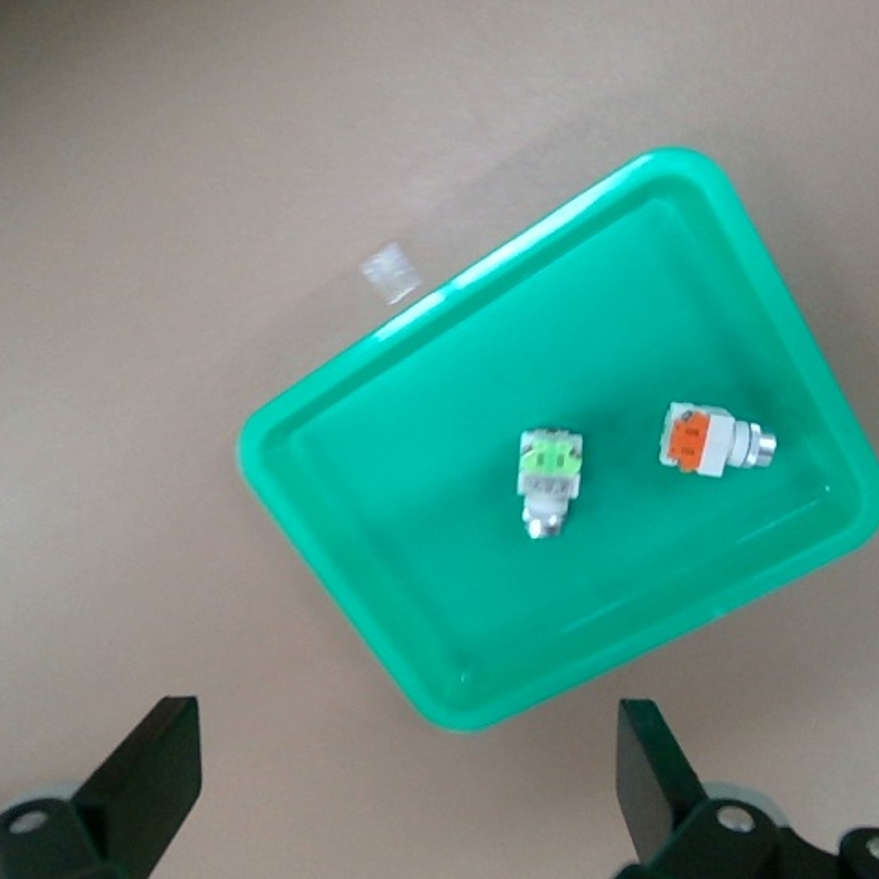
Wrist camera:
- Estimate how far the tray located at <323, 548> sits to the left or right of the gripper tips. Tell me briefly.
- Roughly 3 in to the left for the tray.
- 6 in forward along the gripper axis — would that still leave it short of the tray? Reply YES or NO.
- YES
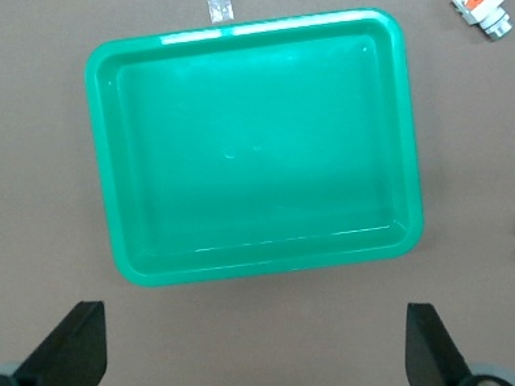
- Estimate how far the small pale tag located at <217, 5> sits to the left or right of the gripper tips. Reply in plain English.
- Roughly 3 in to the left for the small pale tag located at <217, 5>.
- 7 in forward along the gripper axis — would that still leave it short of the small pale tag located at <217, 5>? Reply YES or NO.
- YES
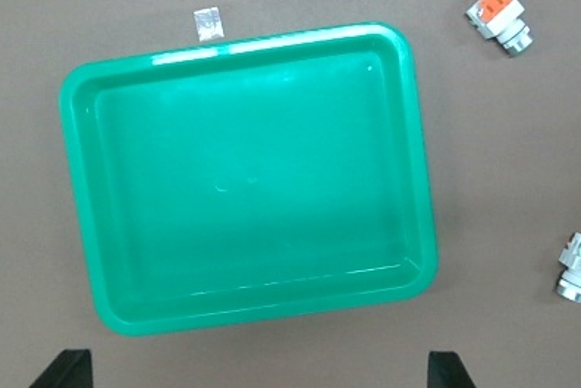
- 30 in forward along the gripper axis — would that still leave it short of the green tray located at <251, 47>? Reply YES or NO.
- NO
